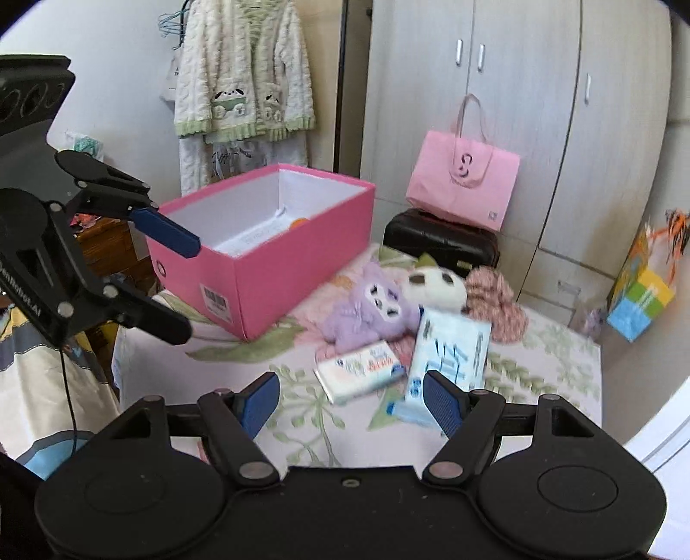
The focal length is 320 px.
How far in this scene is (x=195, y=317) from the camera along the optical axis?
368mm

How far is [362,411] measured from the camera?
0.290 m

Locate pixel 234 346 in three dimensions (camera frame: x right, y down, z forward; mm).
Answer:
(-128, 46, 340)

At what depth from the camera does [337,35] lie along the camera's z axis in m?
0.943

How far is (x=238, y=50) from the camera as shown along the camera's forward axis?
0.788 meters

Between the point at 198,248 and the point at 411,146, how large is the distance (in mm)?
1003

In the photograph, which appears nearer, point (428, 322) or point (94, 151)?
point (428, 322)

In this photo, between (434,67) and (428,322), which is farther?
(434,67)

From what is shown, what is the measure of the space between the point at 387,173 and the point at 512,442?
1.051m

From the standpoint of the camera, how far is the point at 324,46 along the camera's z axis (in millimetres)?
993

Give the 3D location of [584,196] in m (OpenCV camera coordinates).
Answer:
(0.771, -0.356, 0.802)

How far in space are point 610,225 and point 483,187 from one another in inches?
19.49

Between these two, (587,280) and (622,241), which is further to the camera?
(587,280)

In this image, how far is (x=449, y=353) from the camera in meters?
0.303

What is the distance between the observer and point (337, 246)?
434 mm

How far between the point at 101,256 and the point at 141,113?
0.739 meters

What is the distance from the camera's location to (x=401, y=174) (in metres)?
1.082

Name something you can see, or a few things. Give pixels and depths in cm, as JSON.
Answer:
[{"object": "knit jacket", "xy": [242, 73], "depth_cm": 84.6}, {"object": "white panda plush", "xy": [436, 284], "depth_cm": 35.9}, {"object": "purple plush", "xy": [371, 308], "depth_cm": 34.6}, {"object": "pink box", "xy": [276, 276], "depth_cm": 34.0}, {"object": "small white tissue pack", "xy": [360, 371], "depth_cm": 30.4}, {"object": "blue tissue pack", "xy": [449, 349], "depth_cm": 30.5}]
